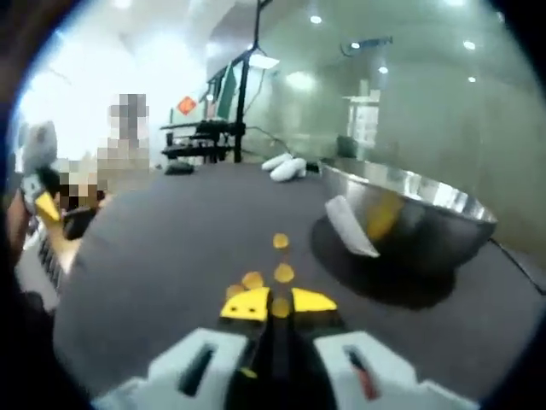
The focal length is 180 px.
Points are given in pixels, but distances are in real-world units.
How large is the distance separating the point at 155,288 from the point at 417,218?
18.4 cm

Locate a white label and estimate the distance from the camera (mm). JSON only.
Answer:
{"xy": [350, 229], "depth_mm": 120}

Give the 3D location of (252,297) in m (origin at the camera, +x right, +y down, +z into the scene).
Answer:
(-0.016, 0.050, 0.089)

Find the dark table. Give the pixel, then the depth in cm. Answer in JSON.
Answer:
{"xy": [153, 248], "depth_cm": 15.0}

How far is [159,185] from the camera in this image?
34.4 cm

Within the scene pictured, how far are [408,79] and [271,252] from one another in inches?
23.38

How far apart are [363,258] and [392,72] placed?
577 millimetres

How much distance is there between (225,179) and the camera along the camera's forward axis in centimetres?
41.2

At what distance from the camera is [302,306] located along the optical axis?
8.3cm

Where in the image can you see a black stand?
[205,137]

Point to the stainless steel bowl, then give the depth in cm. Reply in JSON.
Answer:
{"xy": [409, 218], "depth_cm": 7.7}

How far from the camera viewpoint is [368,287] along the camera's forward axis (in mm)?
130

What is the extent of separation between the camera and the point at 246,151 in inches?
52.75

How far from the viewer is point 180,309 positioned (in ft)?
0.31

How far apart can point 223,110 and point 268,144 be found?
42.5 centimetres

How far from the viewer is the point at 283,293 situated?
0.12 m

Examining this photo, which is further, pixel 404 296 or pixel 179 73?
pixel 179 73

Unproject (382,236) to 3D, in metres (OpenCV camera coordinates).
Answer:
(0.061, 0.018, 0.095)

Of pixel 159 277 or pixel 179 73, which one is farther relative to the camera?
pixel 179 73

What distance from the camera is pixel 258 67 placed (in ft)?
3.25

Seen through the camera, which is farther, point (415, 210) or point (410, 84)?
point (410, 84)
